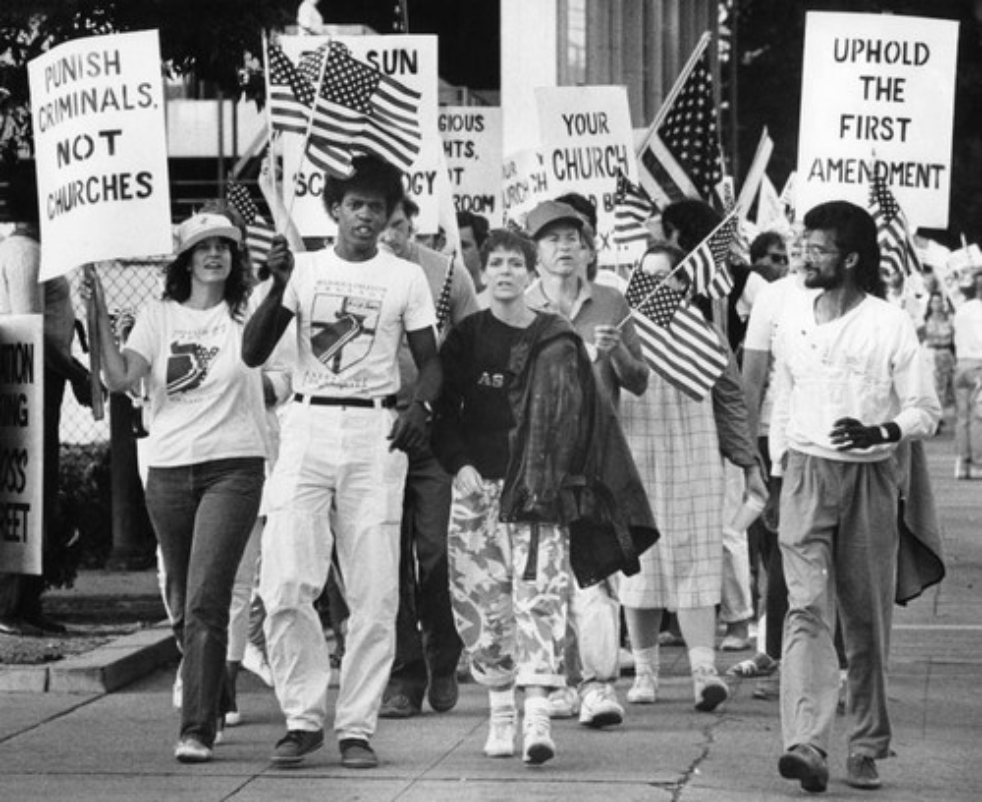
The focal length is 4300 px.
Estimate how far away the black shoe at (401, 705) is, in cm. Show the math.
Edge pixels: (381, 705), (422, 705)
Actual span across the line of sight ≈ 14.9 cm
Span in the image = 422 − 381 = 41 px
Depth = focal length × actual span / span in the image = 4300 × 14.9 / 41 = 1562.7 cm
